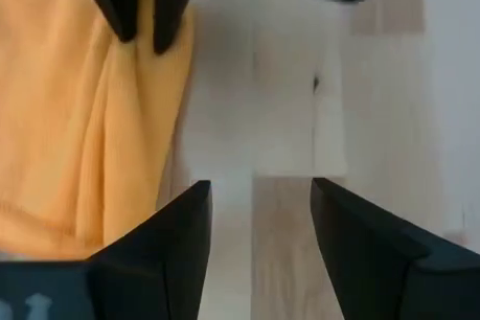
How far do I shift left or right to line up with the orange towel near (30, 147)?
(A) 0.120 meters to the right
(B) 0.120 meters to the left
B
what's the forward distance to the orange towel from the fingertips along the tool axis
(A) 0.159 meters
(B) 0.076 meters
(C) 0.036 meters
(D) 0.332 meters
B
